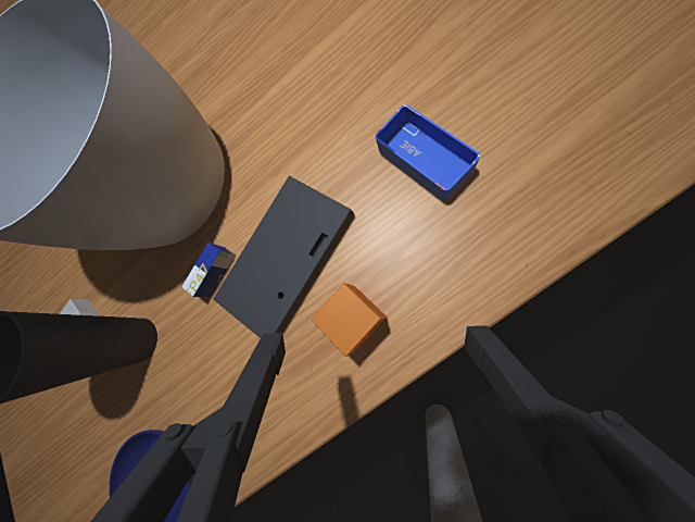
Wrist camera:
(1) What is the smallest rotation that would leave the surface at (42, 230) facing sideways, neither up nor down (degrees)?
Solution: about 1 deg
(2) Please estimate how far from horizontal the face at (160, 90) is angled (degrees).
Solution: about 87 deg
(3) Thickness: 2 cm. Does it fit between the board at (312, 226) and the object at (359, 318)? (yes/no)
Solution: yes
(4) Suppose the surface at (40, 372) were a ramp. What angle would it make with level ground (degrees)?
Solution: about 84 deg
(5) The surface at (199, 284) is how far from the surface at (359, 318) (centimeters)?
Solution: about 16 cm
